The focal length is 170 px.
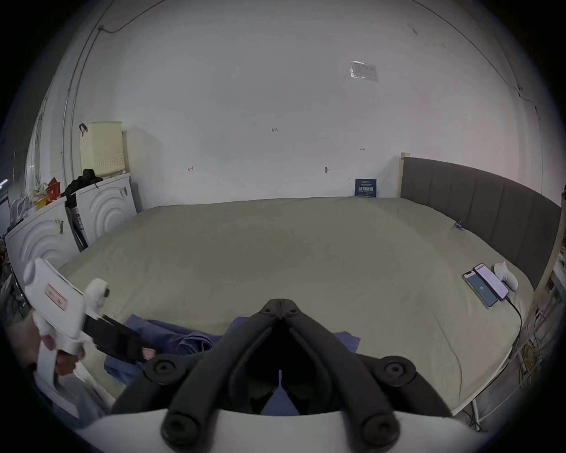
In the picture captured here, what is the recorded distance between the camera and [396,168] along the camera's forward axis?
3.461ft

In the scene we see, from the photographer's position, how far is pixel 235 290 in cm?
34.5

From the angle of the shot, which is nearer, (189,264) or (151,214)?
(189,264)

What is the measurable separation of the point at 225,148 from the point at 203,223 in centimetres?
60.8

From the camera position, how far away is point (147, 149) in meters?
1.001

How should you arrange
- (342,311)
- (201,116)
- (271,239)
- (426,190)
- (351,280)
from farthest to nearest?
(201,116), (426,190), (271,239), (351,280), (342,311)

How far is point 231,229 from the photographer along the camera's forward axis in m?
0.649

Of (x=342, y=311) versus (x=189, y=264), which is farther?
(x=189, y=264)

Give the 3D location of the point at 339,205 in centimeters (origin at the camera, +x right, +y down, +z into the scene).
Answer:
(30.9, -11.6, 88.1)

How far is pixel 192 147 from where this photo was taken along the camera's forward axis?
40.25 inches

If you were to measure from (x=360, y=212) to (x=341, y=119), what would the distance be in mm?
679

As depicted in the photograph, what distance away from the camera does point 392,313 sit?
0.831 ft

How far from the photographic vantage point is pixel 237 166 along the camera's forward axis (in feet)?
3.567

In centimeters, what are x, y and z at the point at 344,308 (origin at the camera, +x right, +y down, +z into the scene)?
(11.8, 15.8, 28.5)

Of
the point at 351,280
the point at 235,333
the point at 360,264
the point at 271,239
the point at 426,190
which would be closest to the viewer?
the point at 235,333

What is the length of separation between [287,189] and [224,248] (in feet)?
2.456

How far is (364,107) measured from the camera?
897 millimetres

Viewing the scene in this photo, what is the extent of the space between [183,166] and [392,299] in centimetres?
140.3

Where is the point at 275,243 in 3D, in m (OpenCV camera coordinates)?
(-0.024, 0.053, 0.533)

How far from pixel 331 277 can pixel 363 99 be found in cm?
122.4

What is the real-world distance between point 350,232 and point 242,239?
1.259 ft

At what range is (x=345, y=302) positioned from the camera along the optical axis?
0.300 meters

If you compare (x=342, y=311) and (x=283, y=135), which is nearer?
(x=342, y=311)
